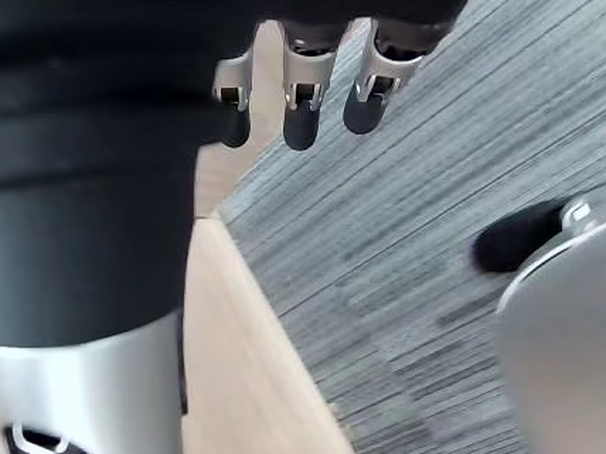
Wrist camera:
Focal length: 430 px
Where along the depth axis is point (506,55), counting from the camera in meters? Number only.
0.605
distance camera point (159,115)
Report lengths in meters. Number only.
0.049
Could you check if point (476,164) is closer to the camera than 0.38 m? True or false?
false
Depth estimate for point (591,33), please. Report lengths in meters. Number only.
0.573
For the log: distance between point (329,277) and point (591,33) in meters? Number only.
0.445
Let me know the depth of point (239,316). Report lengths in meters. Number only.
0.660
Camera distance of point (329,277) in meters? Number only.
0.680
Work out how far point (254,235) is from the camera's viewpoint. Report lengths in meters. Number only.
0.730
